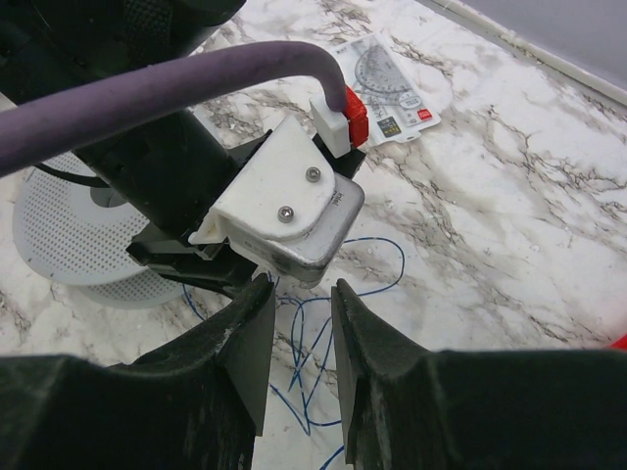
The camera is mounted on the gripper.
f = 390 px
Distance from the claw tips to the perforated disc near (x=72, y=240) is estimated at 26.4 cm.
